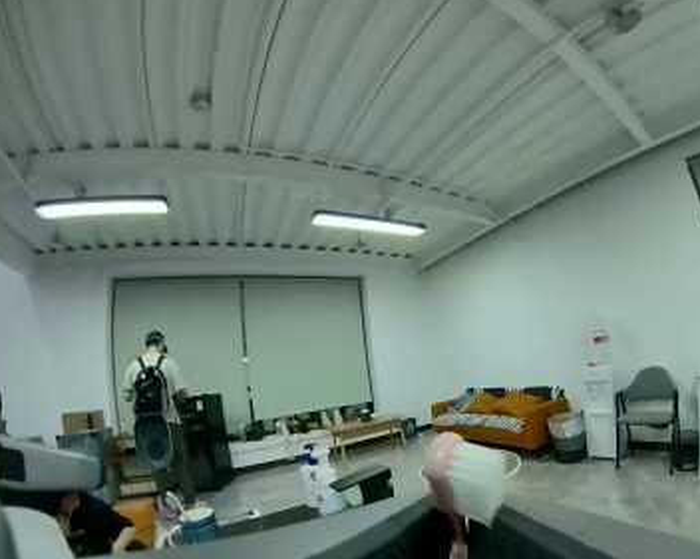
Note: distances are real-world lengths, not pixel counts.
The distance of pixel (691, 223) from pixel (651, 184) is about 0.55 m.
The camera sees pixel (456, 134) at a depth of 2.40 m.
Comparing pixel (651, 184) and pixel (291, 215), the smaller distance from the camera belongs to pixel (651, 184).
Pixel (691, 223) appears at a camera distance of 1.48 m.
